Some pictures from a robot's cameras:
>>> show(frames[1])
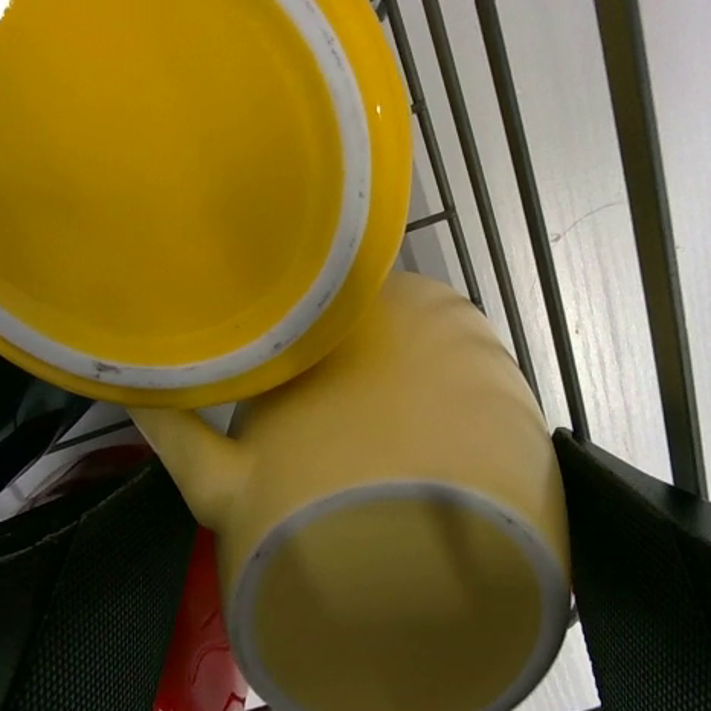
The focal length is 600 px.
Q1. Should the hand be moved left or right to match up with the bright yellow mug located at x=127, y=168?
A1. left

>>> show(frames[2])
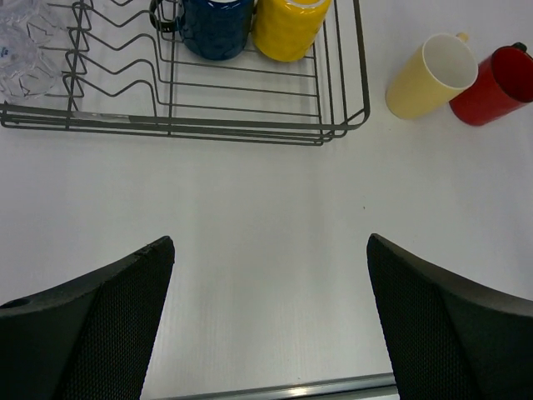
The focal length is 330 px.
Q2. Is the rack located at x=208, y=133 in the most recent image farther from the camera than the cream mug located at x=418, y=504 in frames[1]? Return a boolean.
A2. true

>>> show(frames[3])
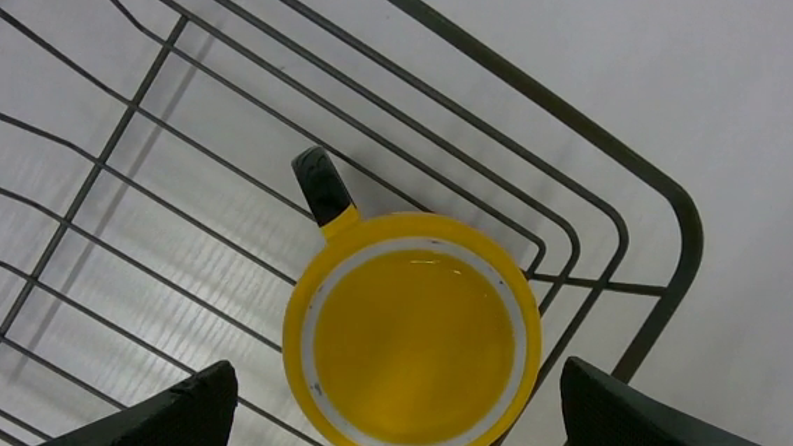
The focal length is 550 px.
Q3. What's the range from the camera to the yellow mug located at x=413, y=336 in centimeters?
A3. 17.0 cm

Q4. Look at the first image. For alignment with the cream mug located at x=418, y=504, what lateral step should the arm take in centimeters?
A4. right 0.8 cm

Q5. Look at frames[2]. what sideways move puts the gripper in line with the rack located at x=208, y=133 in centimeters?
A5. left 7.3 cm

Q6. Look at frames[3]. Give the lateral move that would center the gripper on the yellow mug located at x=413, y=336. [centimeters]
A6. right 0.6 cm

